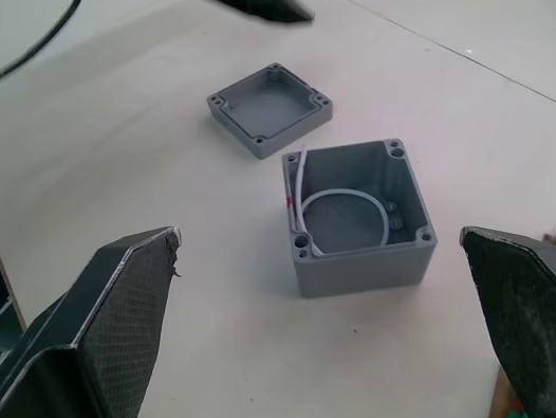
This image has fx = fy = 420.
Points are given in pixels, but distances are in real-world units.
**How far is the spot at pixel 281,104 away from the spot at pixel 515,285?**
It's about 293 millimetres.

**Determine whether the spot at pixel 551,377 or the spot at pixel 334,12 is closer to the camera.**
The spot at pixel 551,377.

**Tell me the distance from the viewpoint to the spot at pixel 281,104.**
Roughly 349 millimetres.

**Not the pixel distance, the real one: how far is the spot at pixel 394,338 from the spot at pixel 551,377?**
They're about 158 millimetres apart.

